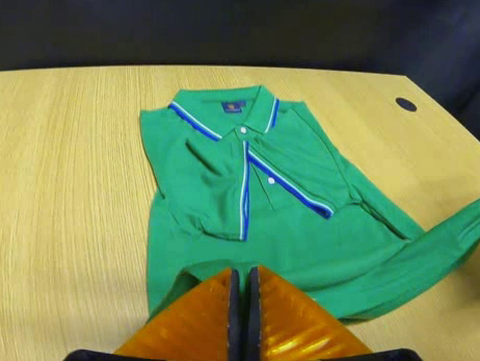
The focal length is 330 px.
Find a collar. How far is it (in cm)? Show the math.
Location: (196, 104)
Edges: (180, 115), (278, 110)
Size in the image = sqrt((278 - 180)^2 + (115 - 110)^2) = 98 px
Actual size ≈ 14.1 cm
Distance from the camera = focal length * actual size / size in the image = 330 * 14.1 / 98 = 47.5 cm
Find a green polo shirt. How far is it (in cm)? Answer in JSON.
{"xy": [266, 203], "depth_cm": 33.9}
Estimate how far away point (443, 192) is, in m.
0.408
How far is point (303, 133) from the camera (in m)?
0.447
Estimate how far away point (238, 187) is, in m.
0.339
